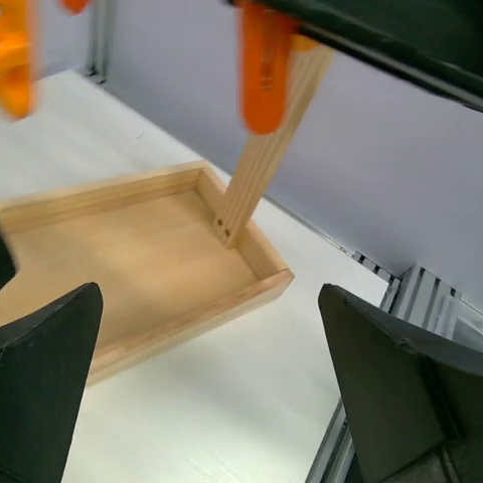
In this image, the orange clip @ <267, 29> sits on the gripper's right.
Along the gripper's pointing direction, the orange clip @ <267, 29> lies ahead of the fingertips by 29 mm.
